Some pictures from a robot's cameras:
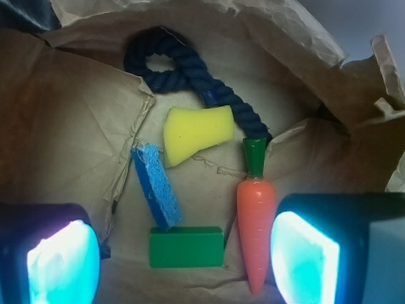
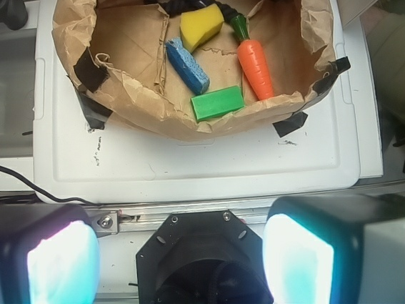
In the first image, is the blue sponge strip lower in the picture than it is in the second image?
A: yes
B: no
A
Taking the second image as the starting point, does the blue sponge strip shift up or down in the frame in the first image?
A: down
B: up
A
